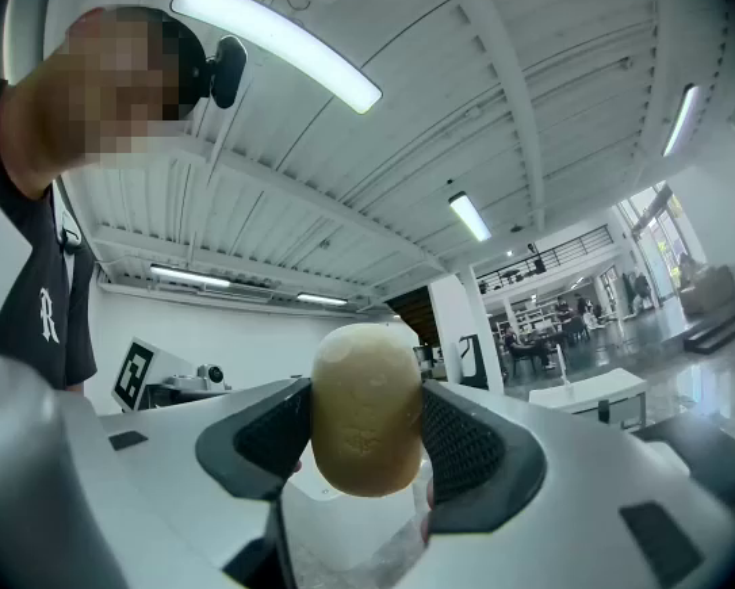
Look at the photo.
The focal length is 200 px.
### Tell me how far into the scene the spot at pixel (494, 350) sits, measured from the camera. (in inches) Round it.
approximately 124 in

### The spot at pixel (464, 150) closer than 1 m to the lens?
no

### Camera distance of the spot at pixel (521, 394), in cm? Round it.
approximately 272 cm

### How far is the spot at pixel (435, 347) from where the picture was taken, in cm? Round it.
approximately 496 cm

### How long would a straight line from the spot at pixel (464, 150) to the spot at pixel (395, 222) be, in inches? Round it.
approximately 47 in

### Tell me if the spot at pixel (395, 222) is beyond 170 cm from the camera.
yes

